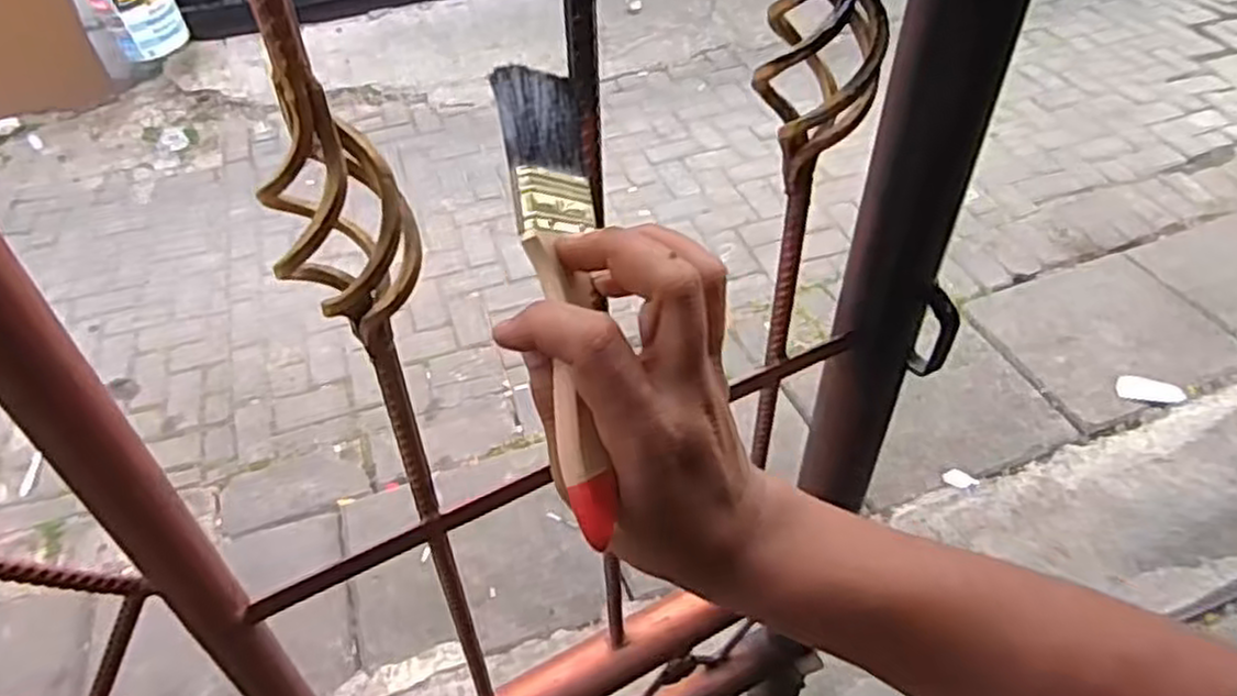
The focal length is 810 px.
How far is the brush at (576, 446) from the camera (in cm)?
28.8
